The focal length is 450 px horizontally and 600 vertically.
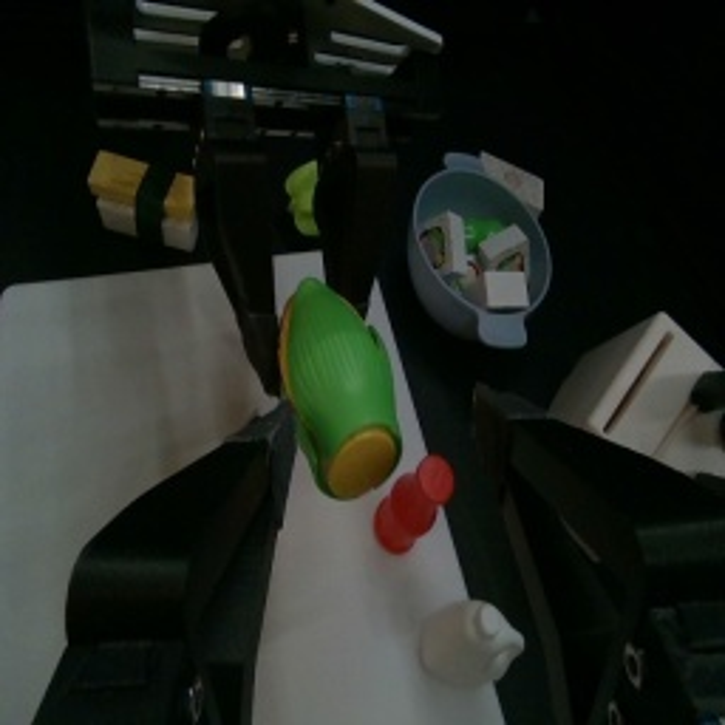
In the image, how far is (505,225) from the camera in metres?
0.366

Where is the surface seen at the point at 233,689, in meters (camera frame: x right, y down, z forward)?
(-0.029, 0.055, 0.098)

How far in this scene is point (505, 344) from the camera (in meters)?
0.299

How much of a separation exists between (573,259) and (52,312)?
43.1 cm

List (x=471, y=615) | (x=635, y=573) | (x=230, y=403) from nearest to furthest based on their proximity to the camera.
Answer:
1. (x=635, y=573)
2. (x=471, y=615)
3. (x=230, y=403)

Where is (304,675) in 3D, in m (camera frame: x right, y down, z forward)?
(-0.030, 0.123, 0.232)

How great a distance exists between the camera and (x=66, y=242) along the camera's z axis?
12.73 inches

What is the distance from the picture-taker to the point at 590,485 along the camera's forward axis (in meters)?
0.085

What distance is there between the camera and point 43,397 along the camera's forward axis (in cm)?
27.0

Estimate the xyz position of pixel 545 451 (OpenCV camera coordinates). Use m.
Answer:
(0.041, 0.015, 0.100)

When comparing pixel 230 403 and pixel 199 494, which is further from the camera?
pixel 230 403

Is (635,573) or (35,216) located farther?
(35,216)

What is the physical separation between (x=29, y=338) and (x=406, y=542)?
0.258 m

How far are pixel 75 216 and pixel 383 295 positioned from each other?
24.0cm

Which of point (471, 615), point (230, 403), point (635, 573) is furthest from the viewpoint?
point (230, 403)

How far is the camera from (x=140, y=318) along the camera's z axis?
0.307m

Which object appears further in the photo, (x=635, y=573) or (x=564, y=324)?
(x=564, y=324)

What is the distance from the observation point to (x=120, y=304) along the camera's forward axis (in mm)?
309

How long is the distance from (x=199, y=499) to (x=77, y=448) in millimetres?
221

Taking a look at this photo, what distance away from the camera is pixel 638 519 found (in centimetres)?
7.5

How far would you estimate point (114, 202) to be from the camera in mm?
317

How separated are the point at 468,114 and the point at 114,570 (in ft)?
1.660

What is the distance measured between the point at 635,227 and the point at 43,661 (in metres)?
0.551
